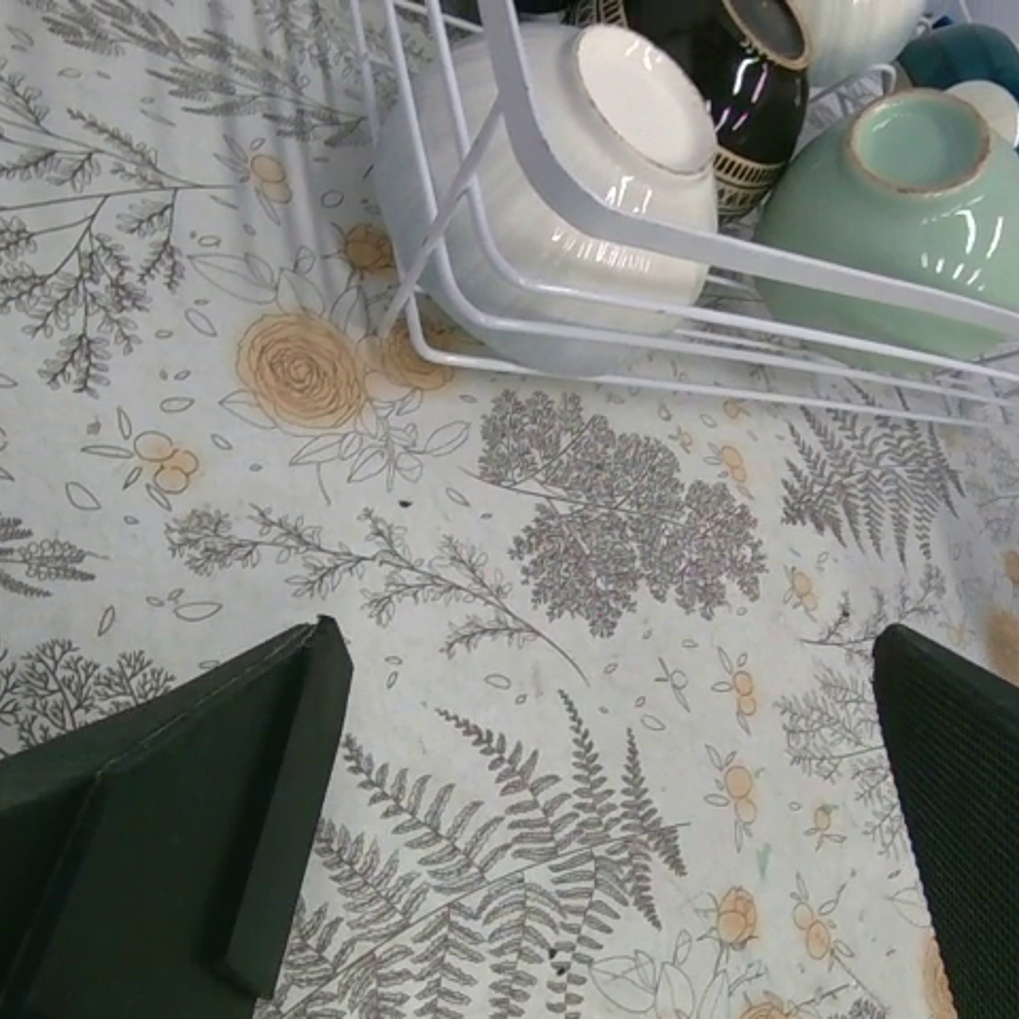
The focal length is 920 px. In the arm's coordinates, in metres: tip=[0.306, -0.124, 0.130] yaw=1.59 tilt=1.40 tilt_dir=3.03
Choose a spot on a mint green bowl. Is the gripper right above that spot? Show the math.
Mint green bowl: at (901, 202)
Going straight down, the gripper lands at: (327, 764)
Error right in the picture ≈ 0.142 m
Error up in the picture ≈ 0.199 m
Picture right, in the arm's axes = (cos(yaw), sin(yaw)) = (cos(1.59), sin(1.59)) = (-0.019, 1.000)
Picture up, in the arm's axes = (-sin(yaw), cos(yaw)) = (-1.000, -0.019)
Move = error right × picture right + error up × picture up = 0.142 × (-0.019, 1.000) + 0.199 × (-1.000, -0.019) = (-0.202, 0.138) m
New position = tip + move = (0.306, -0.124) + (-0.202, 0.138) = (0.104, 0.014) m
Distance to move = √((-0.202)² + 0.138²) = 0.245 m
Lined up (within 0.02 m)? 0.245 ≥ 0.02, so no
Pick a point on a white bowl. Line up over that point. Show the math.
White bowl: at (620, 107)
Going straight down, the gripper lands at: (327, 764)
Error right in the picture ≈ 0.024 m
Error up in the picture ≈ 0.173 m
Picture right, in the arm's axes = (cos(yaw), sin(yaw)) = (cos(1.59), sin(1.59)) = (-0.019, 1.000)
Picture up, in the arm's axes = (-sin(yaw), cos(yaw)) = (-1.000, -0.019)
Move = error right × picture right + error up × picture up = 0.024 × (-0.019, 1.000) + 0.173 × (-1.000, -0.019) = (-0.173, 0.021) m
New position = tip + move = (0.306, -0.124) + (-0.173, 0.021) = (0.133, -0.103) m
Distance to move = √((-0.173)² + 0.021²) = 0.174 m
Lined up before the move (within 0.02 m)? 0.174 ≥ 0.02, so no
